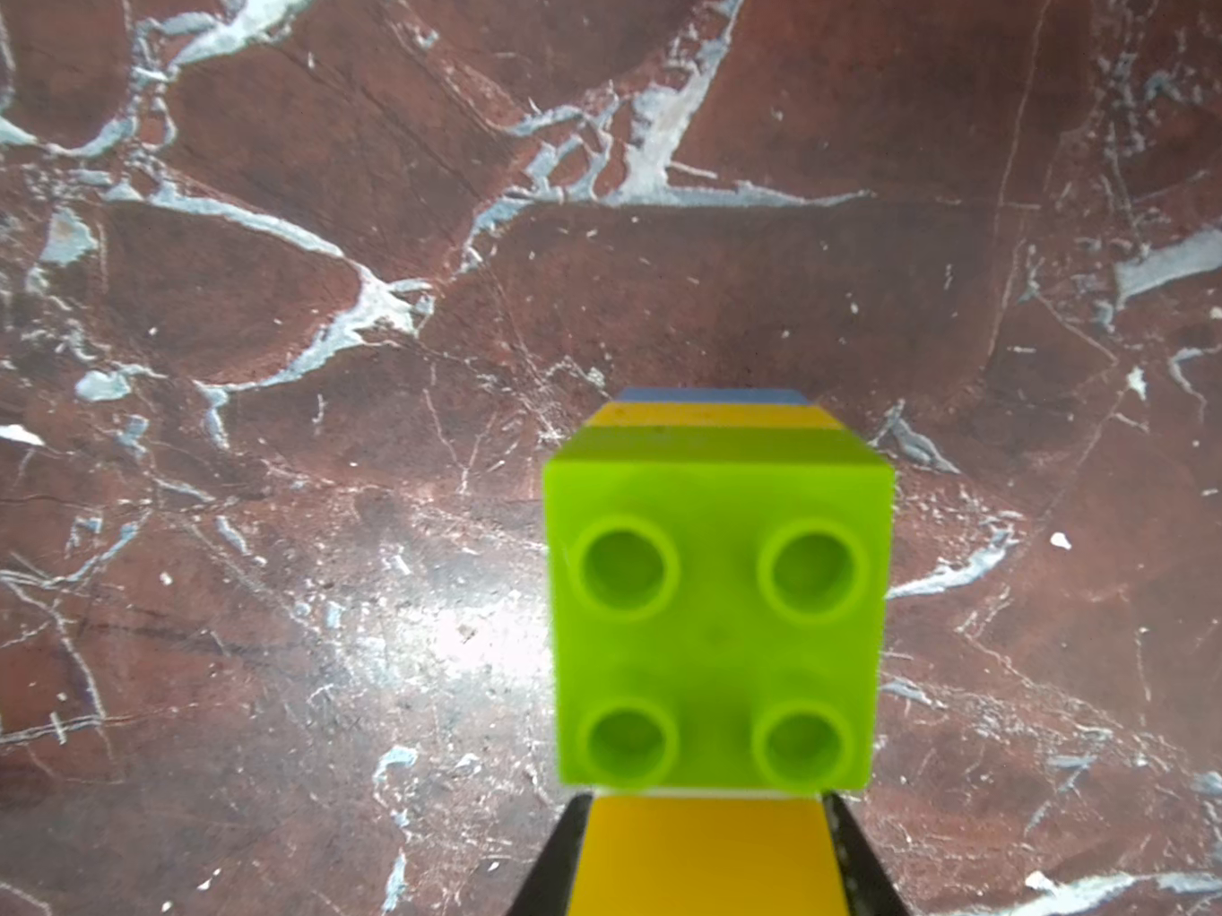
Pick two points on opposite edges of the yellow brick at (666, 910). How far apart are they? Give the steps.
Actual size: about 3.1 cm
Edges: (568, 910), (846, 910)
Apparent size = 846 - 568 = 278 px
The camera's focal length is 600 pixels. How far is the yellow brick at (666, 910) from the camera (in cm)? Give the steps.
Depth = focal length * actual size / apparent size = 600 * 3.1 / 278 = 6.7 cm
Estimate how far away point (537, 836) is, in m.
0.178
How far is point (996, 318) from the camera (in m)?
0.143
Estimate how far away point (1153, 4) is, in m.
0.128
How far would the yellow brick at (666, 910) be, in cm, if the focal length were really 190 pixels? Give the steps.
Depth = focal length * actual size / apparent size = 190 * 3.1 / 278 = 2.1 cm
